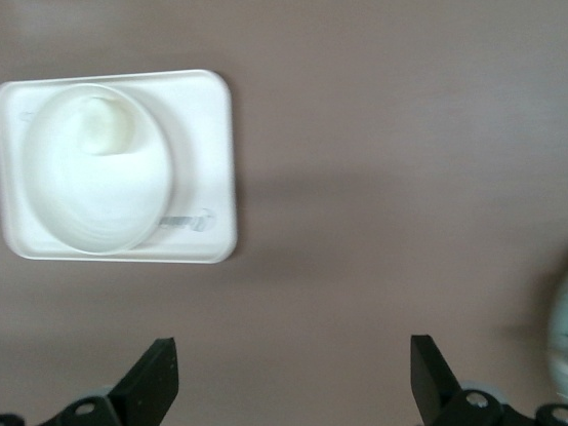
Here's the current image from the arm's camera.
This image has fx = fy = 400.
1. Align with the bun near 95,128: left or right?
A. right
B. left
B
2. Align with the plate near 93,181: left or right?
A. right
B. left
B
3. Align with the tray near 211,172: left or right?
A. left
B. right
A
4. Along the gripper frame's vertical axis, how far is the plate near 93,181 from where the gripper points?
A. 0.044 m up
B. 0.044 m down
A
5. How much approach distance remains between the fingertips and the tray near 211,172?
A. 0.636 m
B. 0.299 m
B
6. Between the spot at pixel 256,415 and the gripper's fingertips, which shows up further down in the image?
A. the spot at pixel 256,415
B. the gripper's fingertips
A
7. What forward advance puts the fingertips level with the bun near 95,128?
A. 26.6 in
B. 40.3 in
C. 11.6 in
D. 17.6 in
C
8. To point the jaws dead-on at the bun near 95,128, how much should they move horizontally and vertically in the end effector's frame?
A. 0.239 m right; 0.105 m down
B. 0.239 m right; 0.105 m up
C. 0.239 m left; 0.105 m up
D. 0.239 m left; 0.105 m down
C
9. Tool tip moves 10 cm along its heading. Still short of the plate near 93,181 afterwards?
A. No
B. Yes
B
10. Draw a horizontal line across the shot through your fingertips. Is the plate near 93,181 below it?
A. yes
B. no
B
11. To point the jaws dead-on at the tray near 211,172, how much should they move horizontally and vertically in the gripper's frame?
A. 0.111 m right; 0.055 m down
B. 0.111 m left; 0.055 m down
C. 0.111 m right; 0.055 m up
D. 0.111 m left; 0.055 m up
D
